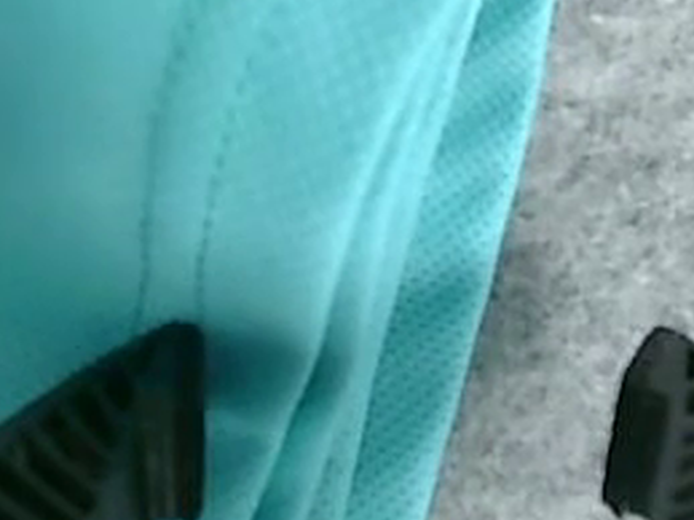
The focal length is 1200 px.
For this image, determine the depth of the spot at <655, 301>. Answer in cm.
It's 14.3cm away.
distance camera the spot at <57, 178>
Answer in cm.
Around 11.4cm.
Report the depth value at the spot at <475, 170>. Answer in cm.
About 13.2cm.
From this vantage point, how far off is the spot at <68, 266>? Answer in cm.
11.6cm.
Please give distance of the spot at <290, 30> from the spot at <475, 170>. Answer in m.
Roughly 0.033m.
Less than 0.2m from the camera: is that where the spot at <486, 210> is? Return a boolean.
True
